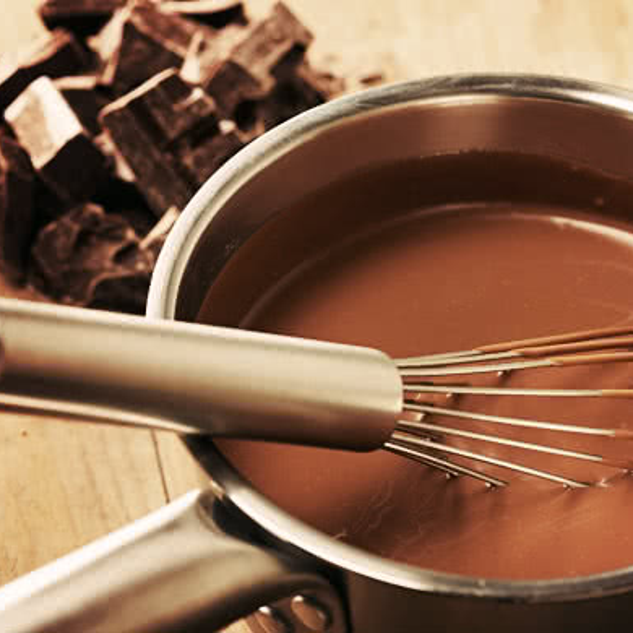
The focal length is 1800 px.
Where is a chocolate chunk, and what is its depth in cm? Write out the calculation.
Position in the image: (10, 203)
Endpoints: (4, 132), (15, 281)
Span in pixels = √((15 - 4)² + (281 - 132)²) = 149 px
Physical span ≈ 4.1 cm
Distance = focal length × physical span / span in pixels = 1800 × 4.1 / 149 = 49.5 cm
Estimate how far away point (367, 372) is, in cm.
35.9
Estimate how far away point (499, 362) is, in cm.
41.5
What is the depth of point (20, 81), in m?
0.51
